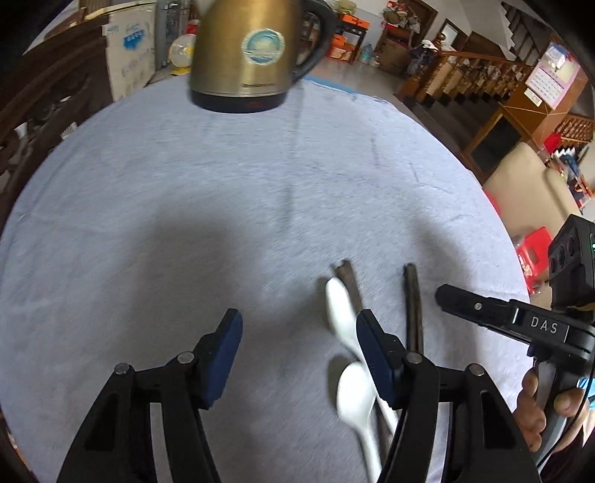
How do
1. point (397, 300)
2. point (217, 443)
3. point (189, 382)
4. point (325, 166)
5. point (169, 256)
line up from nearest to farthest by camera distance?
1. point (189, 382)
2. point (217, 443)
3. point (169, 256)
4. point (397, 300)
5. point (325, 166)

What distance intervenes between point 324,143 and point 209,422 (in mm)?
299

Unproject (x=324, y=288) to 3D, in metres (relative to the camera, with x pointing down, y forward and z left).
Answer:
(0.025, 0.170, -0.021)

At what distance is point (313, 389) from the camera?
0.135m

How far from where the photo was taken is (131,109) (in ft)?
0.726

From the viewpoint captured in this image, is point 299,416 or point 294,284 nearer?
point 299,416

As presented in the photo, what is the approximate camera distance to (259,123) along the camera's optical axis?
9.75 inches

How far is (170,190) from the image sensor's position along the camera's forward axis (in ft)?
0.579

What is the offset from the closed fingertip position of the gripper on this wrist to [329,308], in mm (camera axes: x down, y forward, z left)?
(3, 28, -23)

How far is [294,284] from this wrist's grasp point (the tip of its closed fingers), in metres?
0.039

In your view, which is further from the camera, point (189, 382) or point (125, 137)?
point (125, 137)

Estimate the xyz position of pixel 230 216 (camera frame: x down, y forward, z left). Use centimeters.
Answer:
(-3.1, 17.9, 5.4)

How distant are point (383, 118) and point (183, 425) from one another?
0.467 meters

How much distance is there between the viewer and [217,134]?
0.223m

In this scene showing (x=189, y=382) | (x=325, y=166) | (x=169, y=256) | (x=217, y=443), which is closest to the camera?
(x=189, y=382)

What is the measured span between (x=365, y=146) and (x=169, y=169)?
245 millimetres

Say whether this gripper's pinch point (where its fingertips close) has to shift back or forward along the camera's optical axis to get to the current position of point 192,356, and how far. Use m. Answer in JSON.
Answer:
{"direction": "back", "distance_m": 0.053}

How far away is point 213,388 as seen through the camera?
0.071 m

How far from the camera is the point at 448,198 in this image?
28.0cm

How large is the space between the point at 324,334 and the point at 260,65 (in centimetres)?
29.1

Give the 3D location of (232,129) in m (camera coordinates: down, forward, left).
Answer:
(-0.148, 0.232, 0.075)

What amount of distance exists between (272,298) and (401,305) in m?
0.111

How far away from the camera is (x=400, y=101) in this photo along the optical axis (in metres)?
2.153

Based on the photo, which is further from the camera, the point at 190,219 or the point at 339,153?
the point at 339,153

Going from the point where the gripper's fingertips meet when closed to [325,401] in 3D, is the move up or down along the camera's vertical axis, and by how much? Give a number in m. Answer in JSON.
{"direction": "down", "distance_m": 0.066}

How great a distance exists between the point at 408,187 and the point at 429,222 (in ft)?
0.177

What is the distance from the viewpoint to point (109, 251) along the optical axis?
139 mm
